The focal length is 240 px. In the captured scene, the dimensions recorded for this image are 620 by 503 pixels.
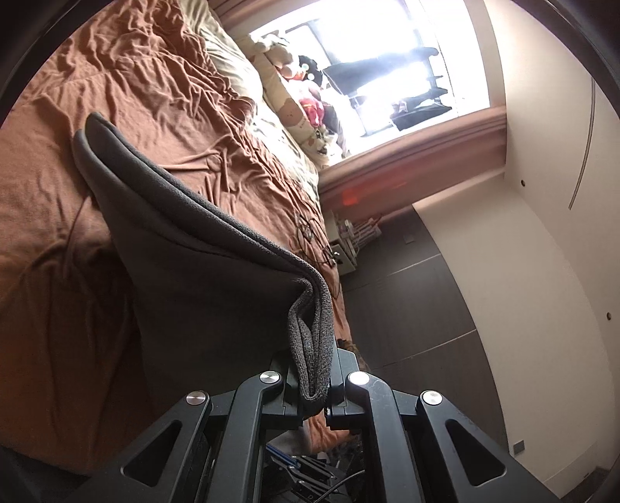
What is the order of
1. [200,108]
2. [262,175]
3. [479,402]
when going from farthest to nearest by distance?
[479,402] > [262,175] > [200,108]

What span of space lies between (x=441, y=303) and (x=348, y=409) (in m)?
1.85

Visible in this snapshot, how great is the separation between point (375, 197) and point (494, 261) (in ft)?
3.83

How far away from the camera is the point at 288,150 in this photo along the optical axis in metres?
1.22

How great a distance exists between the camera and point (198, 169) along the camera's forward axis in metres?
0.47

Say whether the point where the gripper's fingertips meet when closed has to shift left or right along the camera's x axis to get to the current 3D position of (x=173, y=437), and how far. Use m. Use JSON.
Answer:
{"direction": "left", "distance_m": 0.043}

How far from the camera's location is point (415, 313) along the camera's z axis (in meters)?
1.69

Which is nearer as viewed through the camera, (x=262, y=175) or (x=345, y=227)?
(x=262, y=175)

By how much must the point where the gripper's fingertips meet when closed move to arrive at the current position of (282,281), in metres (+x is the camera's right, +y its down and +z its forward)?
(-0.013, -0.028, -0.021)

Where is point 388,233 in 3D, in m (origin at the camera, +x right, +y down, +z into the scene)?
(0.715, -0.323, 2.129)

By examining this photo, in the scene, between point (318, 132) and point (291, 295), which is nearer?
point (291, 295)

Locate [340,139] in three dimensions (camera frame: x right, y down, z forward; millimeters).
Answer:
(246, -1086, 1794)

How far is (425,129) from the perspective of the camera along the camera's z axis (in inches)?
56.60

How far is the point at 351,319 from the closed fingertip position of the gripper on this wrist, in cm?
183.9

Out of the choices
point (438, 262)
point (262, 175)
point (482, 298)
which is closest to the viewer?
point (262, 175)

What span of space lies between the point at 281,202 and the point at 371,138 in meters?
2.01

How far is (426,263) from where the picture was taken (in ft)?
6.01

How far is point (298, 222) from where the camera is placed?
879mm

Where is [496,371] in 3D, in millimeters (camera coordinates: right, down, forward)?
(1300, 724, 1183)

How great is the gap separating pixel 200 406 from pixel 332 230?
5.835ft

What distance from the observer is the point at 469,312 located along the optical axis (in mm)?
1486

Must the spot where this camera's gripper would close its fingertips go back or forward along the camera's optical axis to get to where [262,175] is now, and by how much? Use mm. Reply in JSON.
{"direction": "forward", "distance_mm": 570}

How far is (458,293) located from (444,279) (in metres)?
0.17

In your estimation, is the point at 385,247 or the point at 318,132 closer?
the point at 318,132

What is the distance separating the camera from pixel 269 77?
3.713ft

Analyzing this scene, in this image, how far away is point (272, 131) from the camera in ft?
3.59

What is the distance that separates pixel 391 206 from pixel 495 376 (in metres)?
1.67
